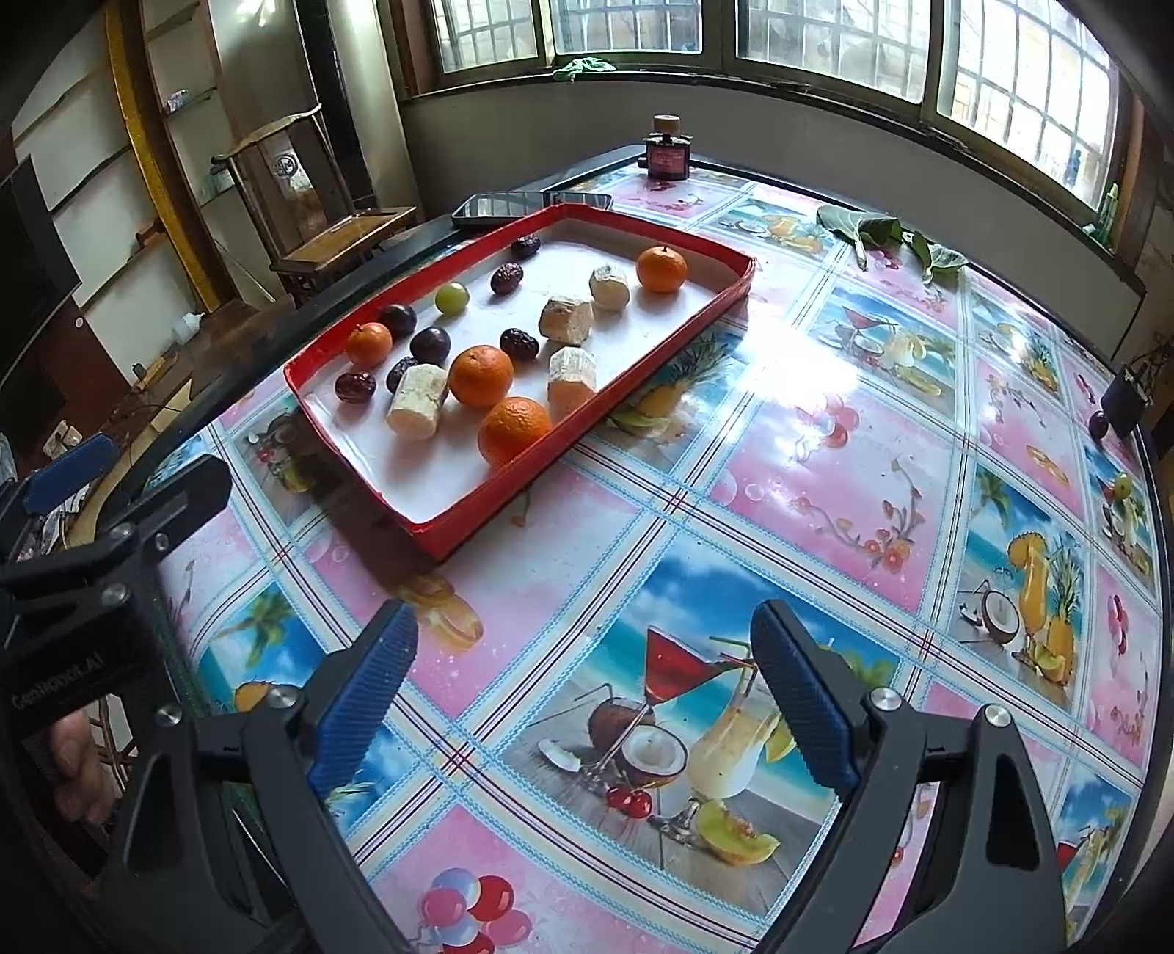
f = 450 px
> Identify the phone and give its position relative to the camera as x, y, z in centimeters, using the axes x right, y down, z forward.
(-10.5, -30.4, 42.1)
